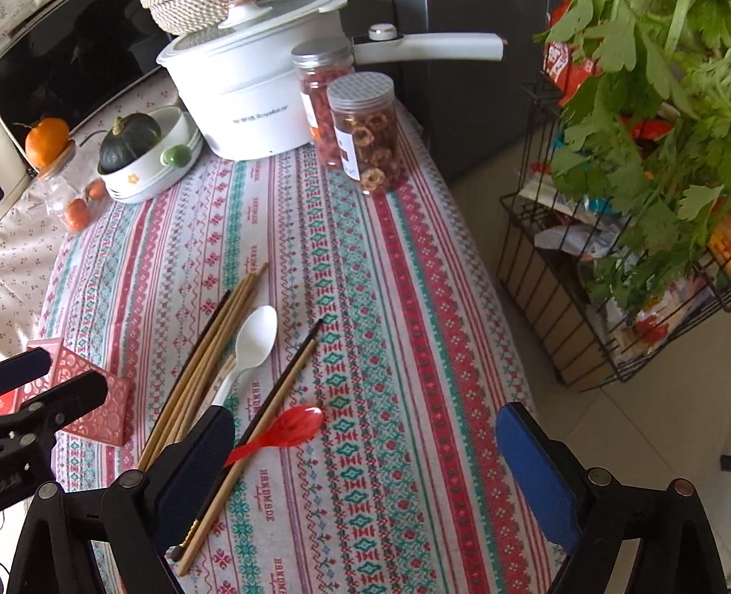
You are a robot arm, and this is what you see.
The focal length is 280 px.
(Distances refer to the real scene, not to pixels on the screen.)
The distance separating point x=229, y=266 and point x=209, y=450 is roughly 27 centimeters.
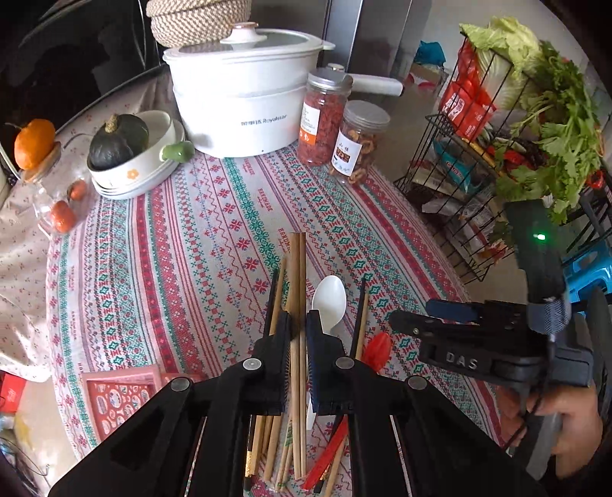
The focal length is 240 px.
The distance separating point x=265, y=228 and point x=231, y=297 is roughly 10 centimeters.
